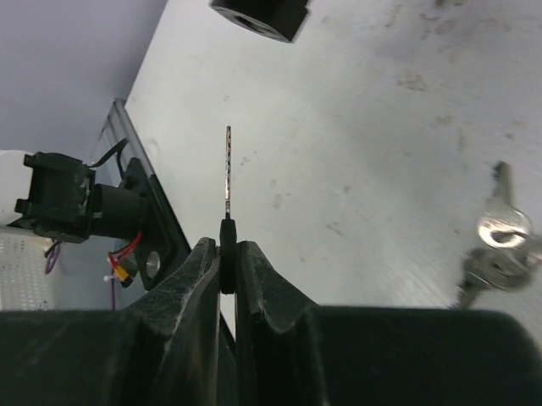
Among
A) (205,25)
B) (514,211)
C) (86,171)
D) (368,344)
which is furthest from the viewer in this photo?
(205,25)

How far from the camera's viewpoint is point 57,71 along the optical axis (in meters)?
0.566

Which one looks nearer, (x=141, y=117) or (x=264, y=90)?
(x=264, y=90)

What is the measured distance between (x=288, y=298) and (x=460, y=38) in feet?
0.629

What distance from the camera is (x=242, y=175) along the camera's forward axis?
0.329 metres

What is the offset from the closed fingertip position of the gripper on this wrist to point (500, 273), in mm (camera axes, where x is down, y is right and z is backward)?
(13, 119, -24)

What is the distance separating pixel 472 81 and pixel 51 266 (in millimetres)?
797

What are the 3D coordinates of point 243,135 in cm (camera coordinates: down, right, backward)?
(-6.2, -2.6, -33.9)

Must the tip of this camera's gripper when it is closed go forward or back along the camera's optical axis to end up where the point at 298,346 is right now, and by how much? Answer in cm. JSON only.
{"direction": "back", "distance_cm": 11.0}

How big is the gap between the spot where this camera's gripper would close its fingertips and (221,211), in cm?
19.7

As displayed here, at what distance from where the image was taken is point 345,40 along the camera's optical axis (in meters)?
0.269

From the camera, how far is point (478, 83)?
0.197 metres

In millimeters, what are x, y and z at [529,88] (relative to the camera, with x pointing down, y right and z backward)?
(-53, 118, -180)

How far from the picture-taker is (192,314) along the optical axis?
73 millimetres

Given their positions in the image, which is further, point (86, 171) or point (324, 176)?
point (86, 171)

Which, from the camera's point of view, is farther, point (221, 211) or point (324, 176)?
point (221, 211)

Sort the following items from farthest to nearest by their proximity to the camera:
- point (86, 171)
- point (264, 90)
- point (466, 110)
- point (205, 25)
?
point (205, 25)
point (86, 171)
point (264, 90)
point (466, 110)

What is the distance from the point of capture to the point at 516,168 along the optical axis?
178 millimetres

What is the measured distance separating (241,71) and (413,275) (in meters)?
0.253

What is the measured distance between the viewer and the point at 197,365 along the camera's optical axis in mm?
74

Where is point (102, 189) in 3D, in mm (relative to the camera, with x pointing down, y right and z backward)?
(-16, -195, -408)

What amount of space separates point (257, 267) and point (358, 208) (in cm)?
13.9

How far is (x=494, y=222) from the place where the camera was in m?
0.179

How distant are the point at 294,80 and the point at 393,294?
0.183 m

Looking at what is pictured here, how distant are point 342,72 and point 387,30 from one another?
0.123 feet

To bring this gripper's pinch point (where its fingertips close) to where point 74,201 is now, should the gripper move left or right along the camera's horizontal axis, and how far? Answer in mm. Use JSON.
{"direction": "left", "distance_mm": 188}

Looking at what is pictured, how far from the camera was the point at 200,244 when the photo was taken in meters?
0.132
